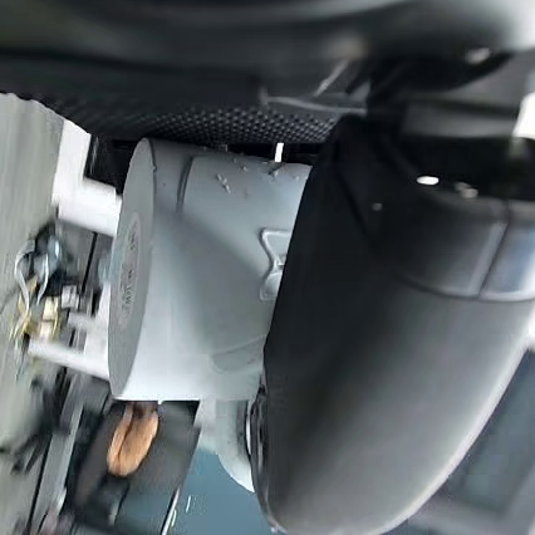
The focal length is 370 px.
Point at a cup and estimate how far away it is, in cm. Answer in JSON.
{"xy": [183, 271], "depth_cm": 7.3}
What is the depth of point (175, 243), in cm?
7.3
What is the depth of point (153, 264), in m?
0.072
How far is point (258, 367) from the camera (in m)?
0.074
